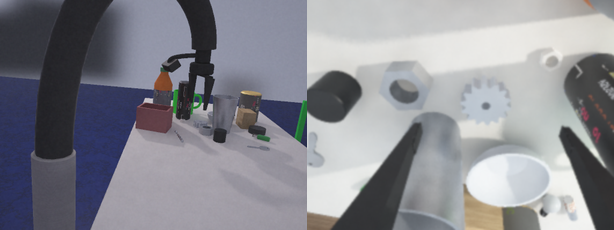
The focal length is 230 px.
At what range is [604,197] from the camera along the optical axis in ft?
0.323

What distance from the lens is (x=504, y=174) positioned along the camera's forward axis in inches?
11.11

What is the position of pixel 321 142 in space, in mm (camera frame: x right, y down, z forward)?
(-156, 32, 275)

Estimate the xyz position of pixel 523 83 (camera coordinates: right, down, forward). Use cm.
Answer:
(6.0, -2.9, 20.7)

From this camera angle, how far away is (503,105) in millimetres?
204

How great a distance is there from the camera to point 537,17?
6.73 inches

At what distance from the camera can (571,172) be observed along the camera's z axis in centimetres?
27.7

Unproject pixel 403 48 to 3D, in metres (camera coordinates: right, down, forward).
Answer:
(-0.046, -0.057, 0.196)

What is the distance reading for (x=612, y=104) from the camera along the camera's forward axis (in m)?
0.134

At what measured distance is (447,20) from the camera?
0.179 metres

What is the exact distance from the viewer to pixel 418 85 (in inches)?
7.63

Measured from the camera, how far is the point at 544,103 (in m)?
0.217
